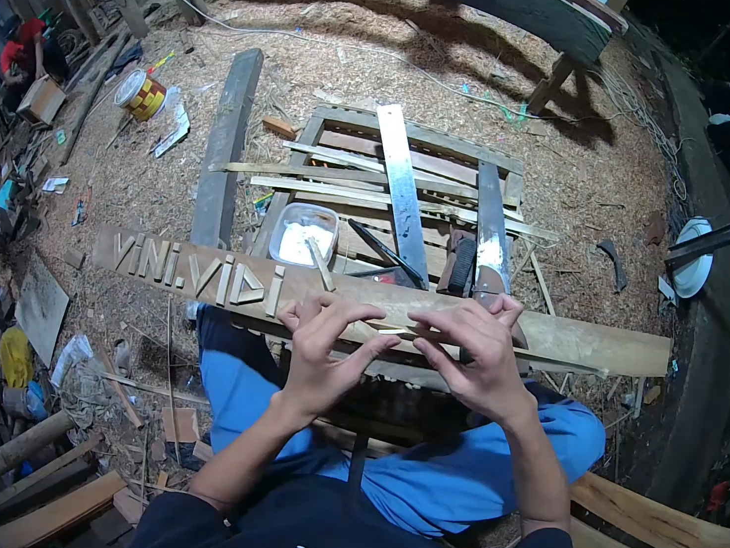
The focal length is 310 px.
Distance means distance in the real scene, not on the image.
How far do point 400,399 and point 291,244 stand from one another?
540 millimetres

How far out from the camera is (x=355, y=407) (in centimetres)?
77.3

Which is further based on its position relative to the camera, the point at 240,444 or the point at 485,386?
the point at 240,444

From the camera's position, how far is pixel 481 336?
0.796ft

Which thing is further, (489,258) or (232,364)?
(232,364)

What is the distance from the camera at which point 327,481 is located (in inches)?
15.44

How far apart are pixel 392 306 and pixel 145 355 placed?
2.799 ft

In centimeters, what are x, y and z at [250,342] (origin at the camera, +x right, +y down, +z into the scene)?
(-20.0, 11.8, 49.8)

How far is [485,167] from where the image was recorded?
1.503 ft

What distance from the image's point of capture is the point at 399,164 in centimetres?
44.5

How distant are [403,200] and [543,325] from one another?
284 mm

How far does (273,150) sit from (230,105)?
0.262 m

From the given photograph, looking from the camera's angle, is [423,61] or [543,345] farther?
[423,61]

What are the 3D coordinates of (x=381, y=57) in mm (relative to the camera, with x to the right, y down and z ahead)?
(58, -855, 982)

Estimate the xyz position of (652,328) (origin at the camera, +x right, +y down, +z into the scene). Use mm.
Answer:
(1225, 234, 851)

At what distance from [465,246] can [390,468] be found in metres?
0.391

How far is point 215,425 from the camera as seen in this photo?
45.5 cm

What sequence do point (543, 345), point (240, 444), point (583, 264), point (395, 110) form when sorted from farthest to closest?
point (583, 264), point (395, 110), point (543, 345), point (240, 444)

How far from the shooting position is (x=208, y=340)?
1.720 feet

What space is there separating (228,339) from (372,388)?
41.8 centimetres

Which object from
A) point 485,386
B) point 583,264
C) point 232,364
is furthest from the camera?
point 583,264

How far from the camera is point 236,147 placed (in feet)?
2.826

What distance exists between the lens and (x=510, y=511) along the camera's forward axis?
0.317 meters
